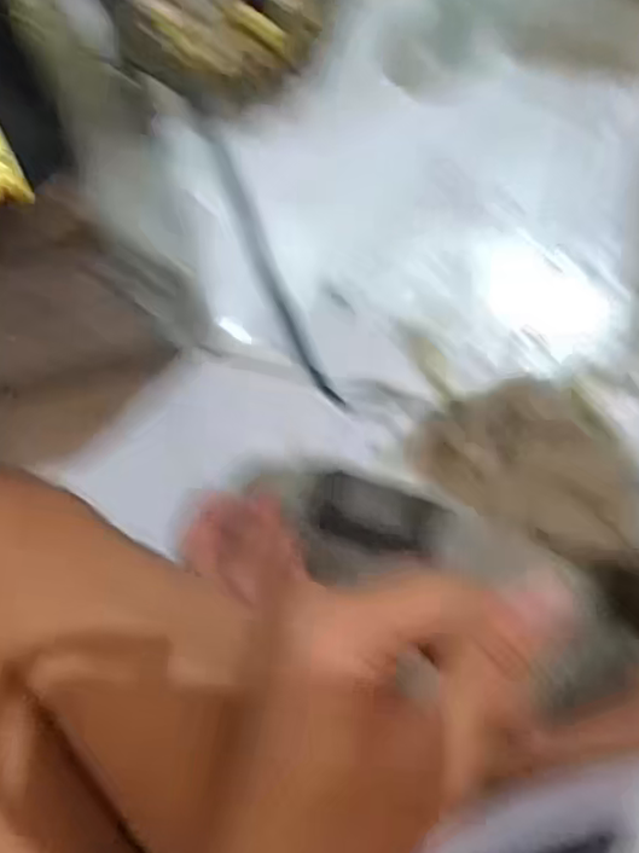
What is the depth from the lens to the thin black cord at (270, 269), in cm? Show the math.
Edge pixels: (202, 121), (332, 401)
Actual size parallel to the image plane ≈ 18.7 cm
Size in the image = √((332 - 202)² + (401 - 121)²) = 309 px
Focal length ≈ 780 px
Distance from the camera = focal length × actual size / size in the image = 780 × 18.7 / 309 = 47.2 cm
